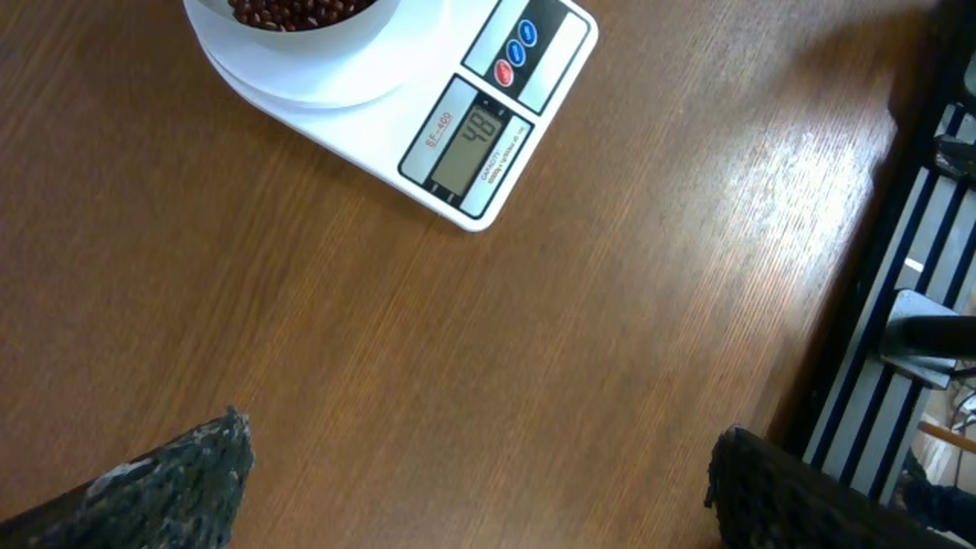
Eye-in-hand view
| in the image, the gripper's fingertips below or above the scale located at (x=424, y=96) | below |
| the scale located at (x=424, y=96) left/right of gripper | left |
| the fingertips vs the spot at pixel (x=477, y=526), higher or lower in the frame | higher |
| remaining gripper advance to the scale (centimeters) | 22.7 |
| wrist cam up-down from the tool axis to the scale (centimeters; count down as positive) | -4.0 |
